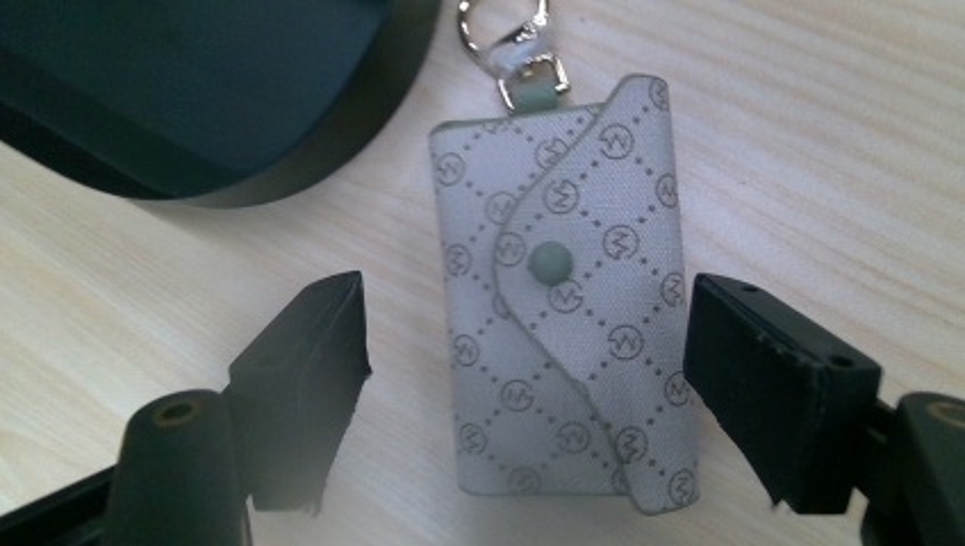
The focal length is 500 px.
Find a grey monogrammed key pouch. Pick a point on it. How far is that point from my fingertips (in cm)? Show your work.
Where the fingertips would meet: at (520, 301), depth ≈ 11.2 cm
Grey monogrammed key pouch: at (558, 178), depth ≈ 11.9 cm
Ahead = object depth - fingertip depth = 11.9 - 11.2 = 0.7 cm
Right of the fingertips ≈ 1.0 cm
Down from the fingertips ≈ -2.9 cm
Distance = √(ahead² + right² + down²) = √(0.7² + 1.0² + (-2.9)²) = 3.1 cm
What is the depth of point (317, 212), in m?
0.160
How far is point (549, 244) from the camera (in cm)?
11.9
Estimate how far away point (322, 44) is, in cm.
15.5
